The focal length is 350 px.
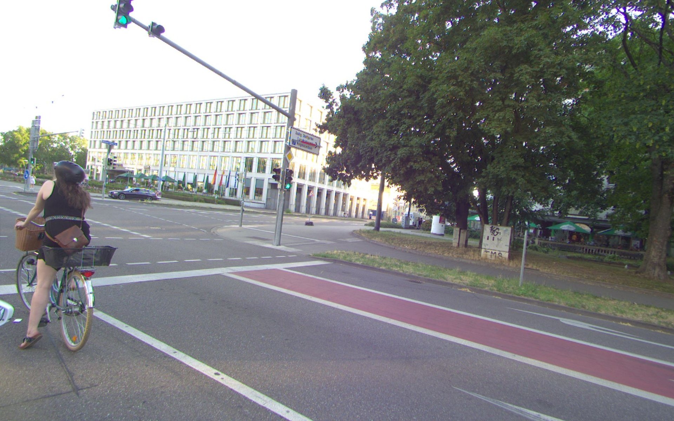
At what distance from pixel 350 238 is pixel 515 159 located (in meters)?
11.1

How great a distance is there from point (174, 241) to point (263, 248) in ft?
10.5

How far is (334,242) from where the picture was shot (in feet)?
58.8

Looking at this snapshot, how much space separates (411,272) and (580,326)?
4.82 m

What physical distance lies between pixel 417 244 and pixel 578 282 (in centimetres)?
785

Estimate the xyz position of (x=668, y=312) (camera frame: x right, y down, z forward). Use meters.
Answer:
(8.95, 2.40, 9.39)

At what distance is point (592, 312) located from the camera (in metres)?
8.27

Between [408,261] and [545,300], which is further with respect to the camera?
[408,261]

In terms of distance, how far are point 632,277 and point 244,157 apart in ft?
229

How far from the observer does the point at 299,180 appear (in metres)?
73.1

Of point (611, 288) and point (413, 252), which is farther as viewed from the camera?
point (413, 252)

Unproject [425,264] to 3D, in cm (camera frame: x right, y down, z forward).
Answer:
(331, 164, 1317)

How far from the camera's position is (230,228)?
63.9 ft

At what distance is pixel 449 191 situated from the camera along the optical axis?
763 inches

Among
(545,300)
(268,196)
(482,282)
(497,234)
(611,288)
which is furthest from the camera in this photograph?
(268,196)

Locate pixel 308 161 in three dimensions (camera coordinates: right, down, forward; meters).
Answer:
(-6.54, -12.08, 74.83)

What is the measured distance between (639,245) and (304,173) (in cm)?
5561

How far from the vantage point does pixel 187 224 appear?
18.9 meters

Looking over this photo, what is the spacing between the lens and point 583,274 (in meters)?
14.1

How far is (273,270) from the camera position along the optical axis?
8.88m

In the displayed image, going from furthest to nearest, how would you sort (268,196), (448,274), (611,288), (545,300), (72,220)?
(268,196) → (611,288) → (448,274) → (545,300) → (72,220)

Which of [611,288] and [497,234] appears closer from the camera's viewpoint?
[611,288]

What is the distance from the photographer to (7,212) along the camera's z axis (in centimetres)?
1354
